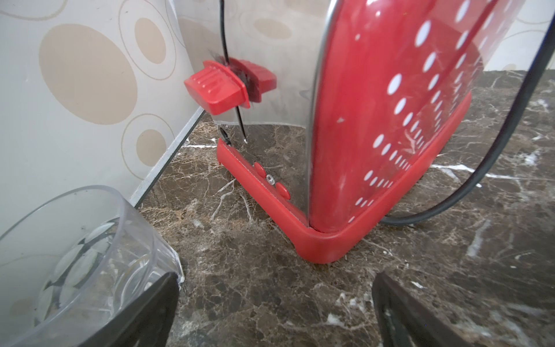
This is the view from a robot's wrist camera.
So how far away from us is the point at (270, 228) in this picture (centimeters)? 19.3 cm
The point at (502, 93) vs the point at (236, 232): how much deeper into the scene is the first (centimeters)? 7.0 cm
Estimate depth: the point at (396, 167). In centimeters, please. 13.1 cm
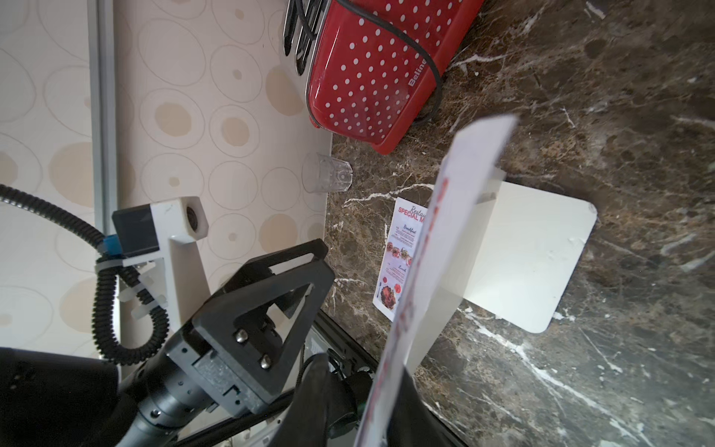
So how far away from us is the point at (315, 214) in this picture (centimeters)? 71.6 cm
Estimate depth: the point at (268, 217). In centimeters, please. 63.6 cm
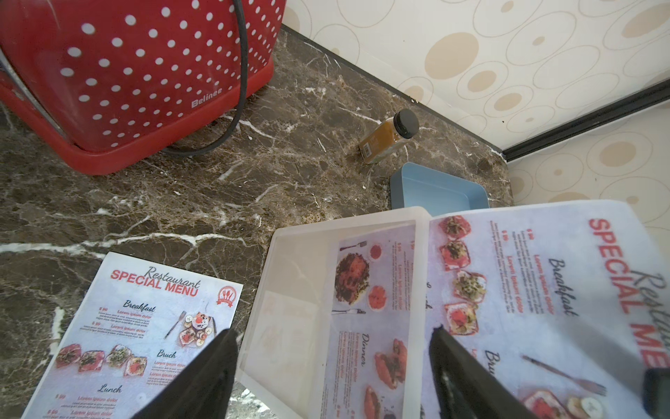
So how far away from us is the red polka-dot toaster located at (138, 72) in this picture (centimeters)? 18.2 cm
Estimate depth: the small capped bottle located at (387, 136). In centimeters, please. 38.1 cm
